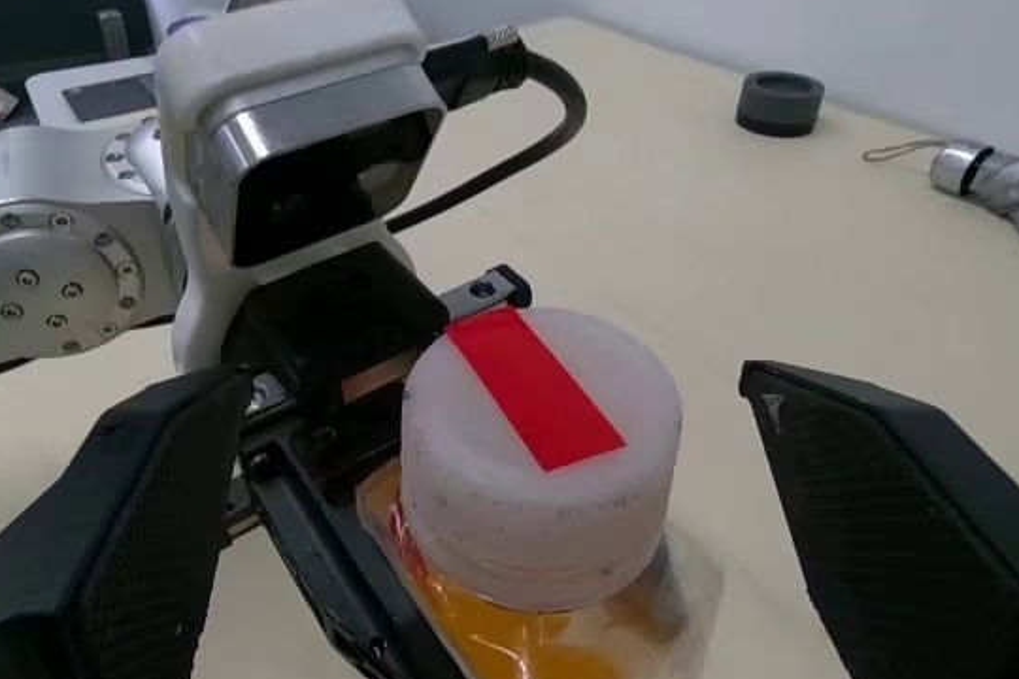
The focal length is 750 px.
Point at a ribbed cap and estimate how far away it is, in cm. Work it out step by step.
Position in the image: (536, 530)
Edges: (402, 460), (676, 460)
Apparent size = 676 - 402 = 274 px
Physical size ≈ 3.7 cm
Depth = focal length × physical size / apparent size = 750 × 3.7 / 274 = 10.1 cm
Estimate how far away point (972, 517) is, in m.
0.063
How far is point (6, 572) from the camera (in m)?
0.059
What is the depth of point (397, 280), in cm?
16.0
